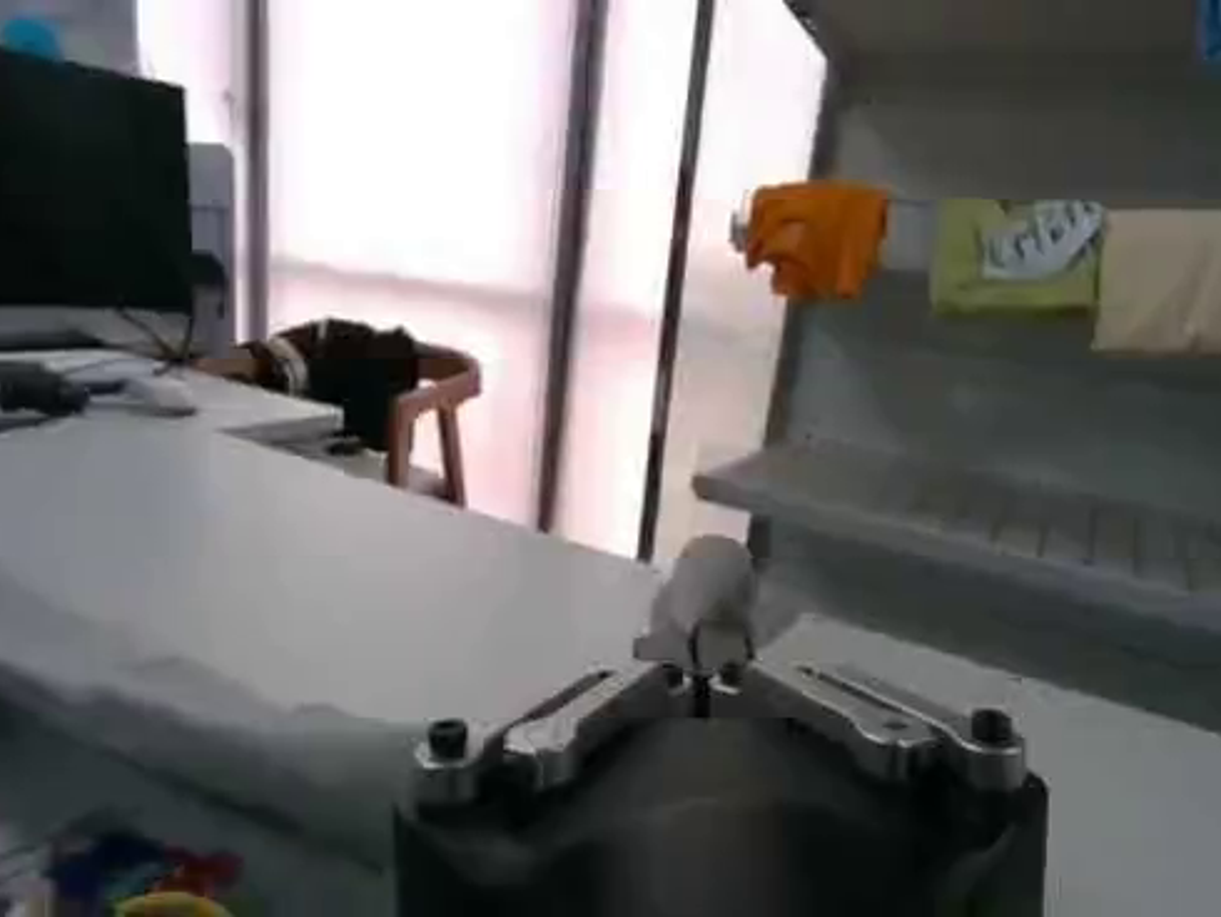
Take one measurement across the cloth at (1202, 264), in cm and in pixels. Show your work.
Actual span ≈ 15.2 cm
Endpoints: (1199, 352), (1205, 212)
Span in pixels = sqrt((1205 - 1199)^2 + (352 - 212)^2) = 140 px
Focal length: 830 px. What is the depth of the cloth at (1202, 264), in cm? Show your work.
Distance = focal length * actual span / span in pixels = 830 * 15.2 / 140 = 90.1 cm
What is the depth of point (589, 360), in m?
2.037
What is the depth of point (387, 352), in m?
2.023
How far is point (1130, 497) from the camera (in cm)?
128.8
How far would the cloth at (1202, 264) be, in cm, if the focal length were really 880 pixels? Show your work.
Distance = focal length * actual span / span in pixels = 880 * 15.2 / 140 = 95.5 cm
